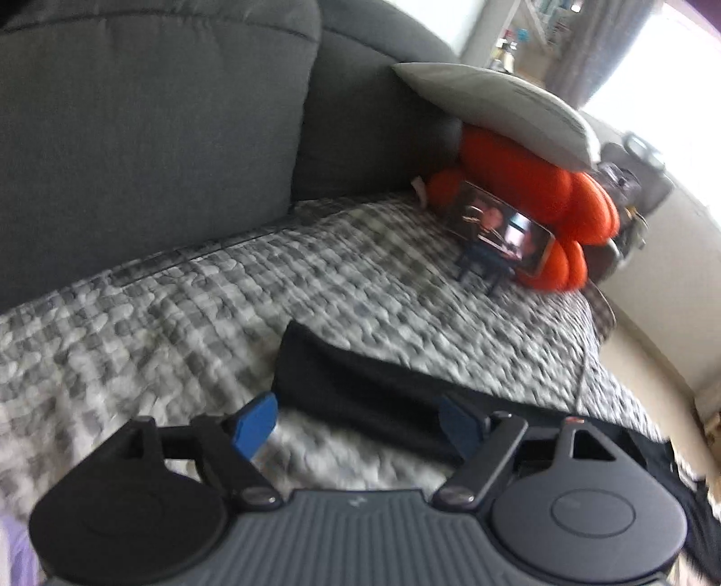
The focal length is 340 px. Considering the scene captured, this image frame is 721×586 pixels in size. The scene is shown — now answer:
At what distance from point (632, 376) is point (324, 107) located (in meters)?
1.95

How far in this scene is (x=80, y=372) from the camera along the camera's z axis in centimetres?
18.8

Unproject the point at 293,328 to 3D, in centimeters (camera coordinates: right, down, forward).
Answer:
(-5.4, 0.9, 28.3)

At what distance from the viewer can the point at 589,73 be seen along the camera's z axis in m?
1.22

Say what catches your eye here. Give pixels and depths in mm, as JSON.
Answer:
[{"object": "grey checked quilt", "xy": [180, 325], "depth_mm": 254}, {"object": "black garment", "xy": [361, 388], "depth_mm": 263}]

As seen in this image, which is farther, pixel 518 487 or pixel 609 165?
pixel 609 165

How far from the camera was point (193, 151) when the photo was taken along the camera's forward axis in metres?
0.26

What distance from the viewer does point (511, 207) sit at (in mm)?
425

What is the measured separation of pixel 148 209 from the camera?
0.831ft

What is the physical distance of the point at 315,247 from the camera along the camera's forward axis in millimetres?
410

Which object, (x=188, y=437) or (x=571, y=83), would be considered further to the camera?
(x=571, y=83)

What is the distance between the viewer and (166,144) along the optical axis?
0.775 ft

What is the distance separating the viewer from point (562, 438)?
0.07 m

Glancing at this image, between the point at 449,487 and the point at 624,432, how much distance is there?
40.3cm

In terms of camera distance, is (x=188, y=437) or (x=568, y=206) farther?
(x=568, y=206)

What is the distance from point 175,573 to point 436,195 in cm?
64.0

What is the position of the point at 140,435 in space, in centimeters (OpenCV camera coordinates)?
(-6.3, 3.4, 7.9)

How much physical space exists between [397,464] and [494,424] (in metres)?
0.16
